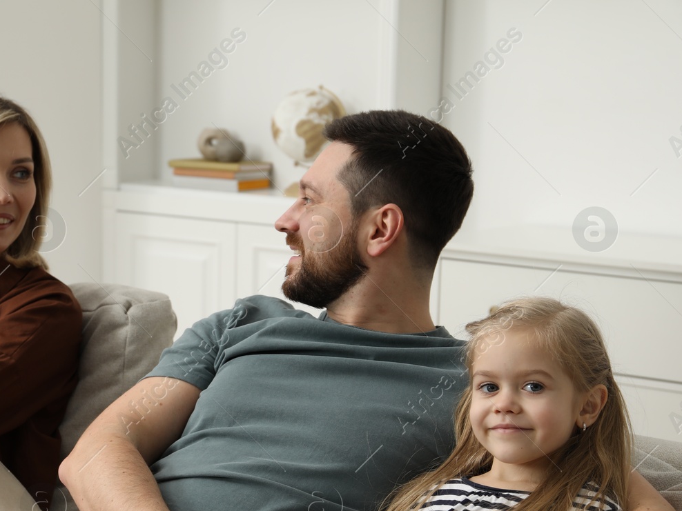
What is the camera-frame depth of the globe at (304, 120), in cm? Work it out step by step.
Edges: (328, 89), (284, 153)
Actual size across the view: about 13.8 cm
Size in pixels = sqrt((328 - 284)^2 + (153 - 89)^2) = 78 px
Focal length: about 2650 px
Distance from the camera = focal length * actual size / size in pixels = 2650 * 13.8 / 78 = 468.8 cm
